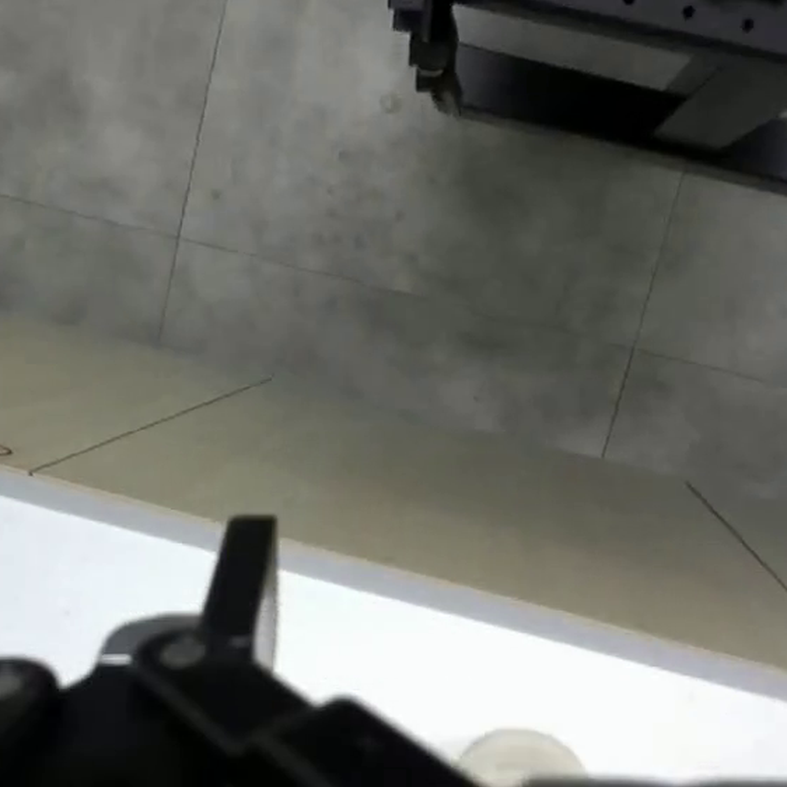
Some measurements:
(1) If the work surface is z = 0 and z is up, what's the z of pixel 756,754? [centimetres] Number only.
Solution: 0.0
